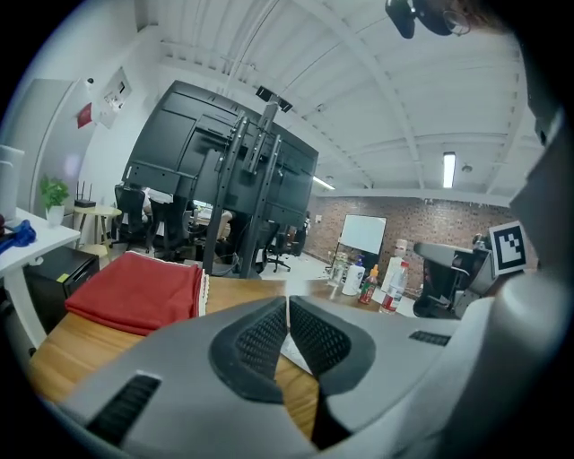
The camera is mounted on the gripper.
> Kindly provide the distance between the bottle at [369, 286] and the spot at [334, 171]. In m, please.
Approximately 4.307 meters
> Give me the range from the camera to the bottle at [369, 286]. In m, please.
Approximately 0.522 meters
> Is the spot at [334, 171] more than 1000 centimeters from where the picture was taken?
No
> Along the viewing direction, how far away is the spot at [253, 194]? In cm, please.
Approximately 78.2 centimeters
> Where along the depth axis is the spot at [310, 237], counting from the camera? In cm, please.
Approximately 563.0 centimeters
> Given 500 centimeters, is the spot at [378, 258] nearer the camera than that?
Yes
